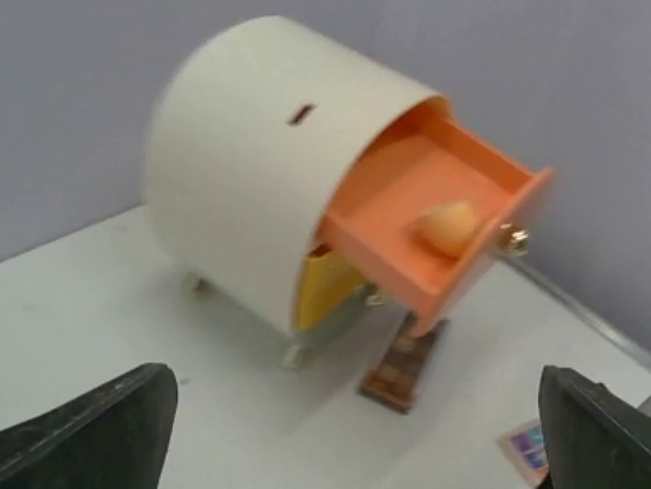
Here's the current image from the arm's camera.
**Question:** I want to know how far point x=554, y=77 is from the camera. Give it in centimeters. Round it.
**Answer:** 73

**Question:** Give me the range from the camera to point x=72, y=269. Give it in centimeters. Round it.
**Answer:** 67

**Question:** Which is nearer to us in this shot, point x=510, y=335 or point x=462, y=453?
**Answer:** point x=462, y=453

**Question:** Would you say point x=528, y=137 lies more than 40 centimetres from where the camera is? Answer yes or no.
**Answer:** yes

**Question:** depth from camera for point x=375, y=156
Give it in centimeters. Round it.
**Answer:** 58

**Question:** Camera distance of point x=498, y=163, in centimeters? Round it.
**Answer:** 58

